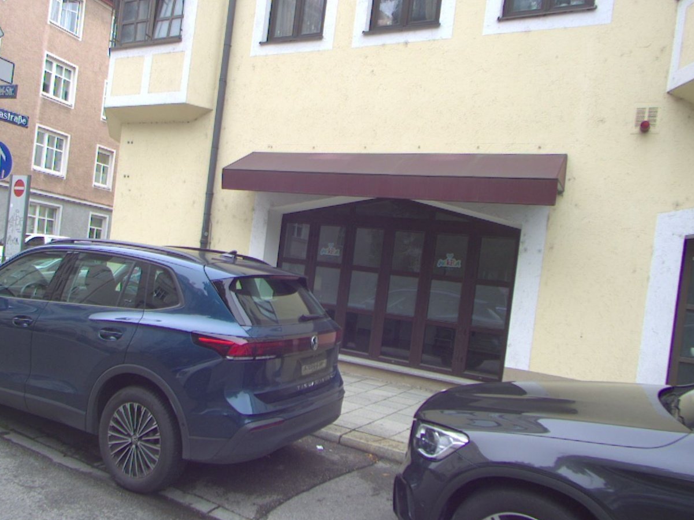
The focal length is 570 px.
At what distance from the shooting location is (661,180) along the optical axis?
24.2ft

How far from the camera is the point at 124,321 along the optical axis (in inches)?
150

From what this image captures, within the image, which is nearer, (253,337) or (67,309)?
(253,337)

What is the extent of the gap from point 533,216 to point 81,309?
589 centimetres

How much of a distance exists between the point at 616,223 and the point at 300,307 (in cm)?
473

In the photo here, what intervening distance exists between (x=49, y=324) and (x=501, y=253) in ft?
34.4

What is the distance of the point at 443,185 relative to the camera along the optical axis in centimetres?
755

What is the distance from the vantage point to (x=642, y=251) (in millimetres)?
7375

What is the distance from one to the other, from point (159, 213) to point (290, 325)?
732 cm

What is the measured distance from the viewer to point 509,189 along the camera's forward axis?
7.26 metres

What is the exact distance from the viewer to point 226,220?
32.2 feet

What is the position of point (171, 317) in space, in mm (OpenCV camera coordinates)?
(-1215, 383, 3819)

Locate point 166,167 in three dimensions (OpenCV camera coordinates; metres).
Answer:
(-3.40, -1.67, 10.46)

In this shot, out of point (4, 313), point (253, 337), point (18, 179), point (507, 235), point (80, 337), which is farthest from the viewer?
point (18, 179)

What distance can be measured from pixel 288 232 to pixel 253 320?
6.44m

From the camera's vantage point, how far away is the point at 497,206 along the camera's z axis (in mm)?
8080

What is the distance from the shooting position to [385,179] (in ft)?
25.8

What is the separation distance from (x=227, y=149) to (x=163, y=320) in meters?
6.61

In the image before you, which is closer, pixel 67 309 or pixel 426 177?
pixel 67 309

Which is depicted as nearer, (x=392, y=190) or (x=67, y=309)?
(x=67, y=309)

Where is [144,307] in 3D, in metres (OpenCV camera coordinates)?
(-1.42, 0.32, 3.87)

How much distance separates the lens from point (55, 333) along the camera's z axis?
398 cm

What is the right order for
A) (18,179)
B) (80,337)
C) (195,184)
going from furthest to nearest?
(18,179) → (195,184) → (80,337)
